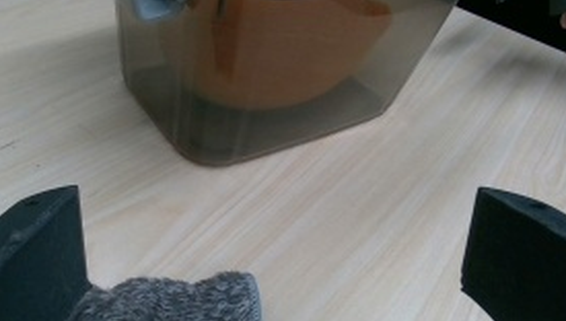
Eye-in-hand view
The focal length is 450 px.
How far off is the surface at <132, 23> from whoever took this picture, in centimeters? About 27.4 centimeters.
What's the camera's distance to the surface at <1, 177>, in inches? The surface at <1, 177> sits about 9.2 inches away.
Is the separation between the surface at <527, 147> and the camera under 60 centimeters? Yep.
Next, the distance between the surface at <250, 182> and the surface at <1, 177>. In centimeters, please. I'd say 14.5 centimeters.
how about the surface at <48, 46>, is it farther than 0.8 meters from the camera Nope.
